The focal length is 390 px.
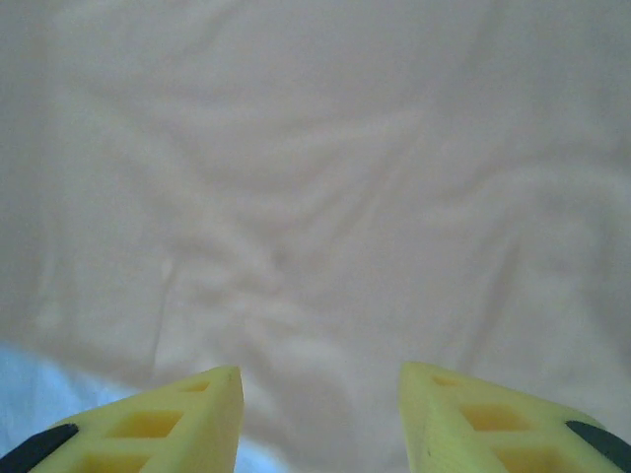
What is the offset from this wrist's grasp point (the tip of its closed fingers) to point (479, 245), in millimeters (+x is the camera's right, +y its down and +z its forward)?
(90, -30, 122)

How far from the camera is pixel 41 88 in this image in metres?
0.326

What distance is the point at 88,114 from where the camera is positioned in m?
0.310

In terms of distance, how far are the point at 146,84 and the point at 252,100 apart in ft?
0.306

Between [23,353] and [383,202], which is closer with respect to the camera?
[383,202]

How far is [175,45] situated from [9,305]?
28.3 centimetres

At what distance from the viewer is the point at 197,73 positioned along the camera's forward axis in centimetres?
27.2

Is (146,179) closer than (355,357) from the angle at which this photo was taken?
No

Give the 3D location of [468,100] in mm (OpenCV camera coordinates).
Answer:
(85, -77, 214)

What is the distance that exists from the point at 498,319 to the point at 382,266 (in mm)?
71

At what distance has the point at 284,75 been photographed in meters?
0.250

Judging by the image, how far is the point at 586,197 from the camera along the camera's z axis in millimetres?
197

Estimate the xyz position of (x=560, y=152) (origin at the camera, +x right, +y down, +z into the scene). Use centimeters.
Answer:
(12.8, -4.4, 20.0)

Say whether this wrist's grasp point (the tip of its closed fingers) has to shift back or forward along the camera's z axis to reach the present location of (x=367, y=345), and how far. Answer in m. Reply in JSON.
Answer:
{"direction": "forward", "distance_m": 0.146}

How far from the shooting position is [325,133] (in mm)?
243

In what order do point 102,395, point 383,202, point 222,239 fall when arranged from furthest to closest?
point 102,395
point 222,239
point 383,202

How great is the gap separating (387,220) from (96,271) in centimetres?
24.1

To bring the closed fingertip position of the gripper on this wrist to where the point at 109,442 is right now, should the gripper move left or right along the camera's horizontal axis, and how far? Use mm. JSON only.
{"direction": "left", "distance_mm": 34}

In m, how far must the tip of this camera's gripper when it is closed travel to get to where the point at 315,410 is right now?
0.177

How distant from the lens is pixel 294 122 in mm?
250

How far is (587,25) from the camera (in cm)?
19.4

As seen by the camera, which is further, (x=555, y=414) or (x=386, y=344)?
(x=386, y=344)

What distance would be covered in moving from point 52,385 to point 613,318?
0.422 meters

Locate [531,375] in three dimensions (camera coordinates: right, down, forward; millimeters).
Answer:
(118, 76, 209)

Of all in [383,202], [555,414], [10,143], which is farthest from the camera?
[10,143]

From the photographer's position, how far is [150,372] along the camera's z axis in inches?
11.61

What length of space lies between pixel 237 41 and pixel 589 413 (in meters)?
0.306
